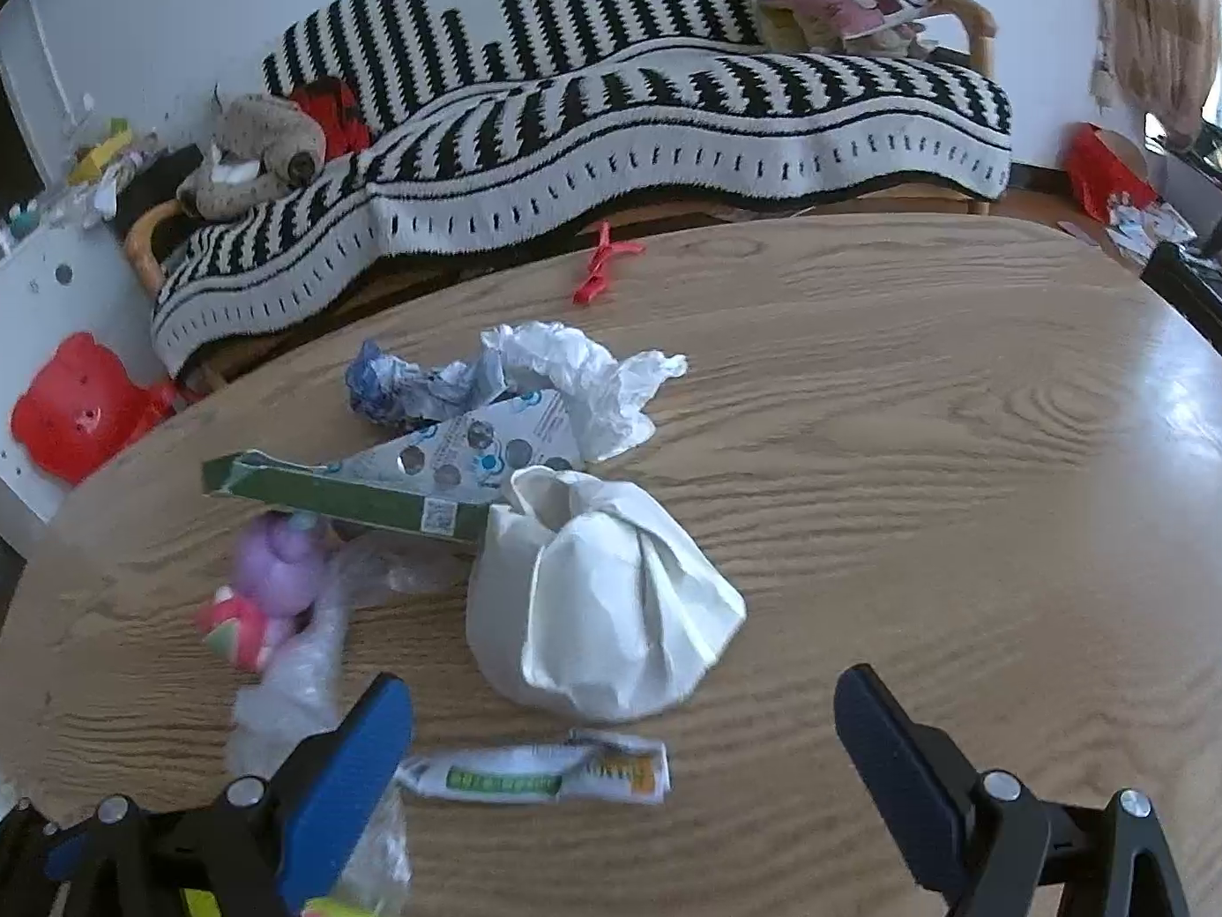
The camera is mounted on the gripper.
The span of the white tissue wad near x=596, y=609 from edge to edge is 72 millimetres.
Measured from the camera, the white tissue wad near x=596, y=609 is 127 millimetres away.
